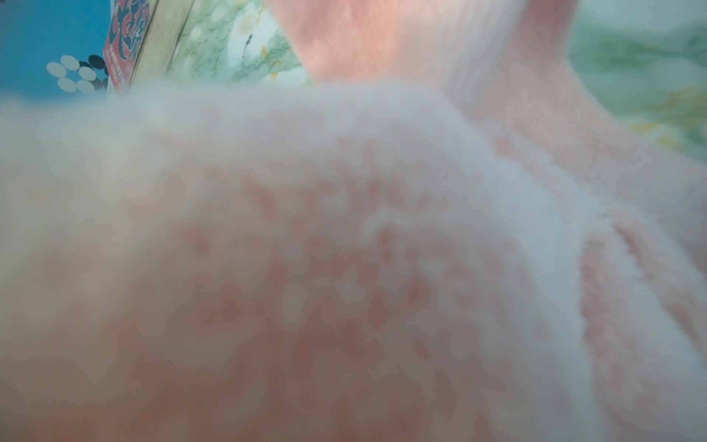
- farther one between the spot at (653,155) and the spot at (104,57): spot at (104,57)
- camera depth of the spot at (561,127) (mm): 74
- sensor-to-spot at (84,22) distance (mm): 328
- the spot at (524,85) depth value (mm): 75
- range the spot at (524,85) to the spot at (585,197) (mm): 35
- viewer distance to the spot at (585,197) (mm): 70
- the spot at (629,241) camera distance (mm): 65
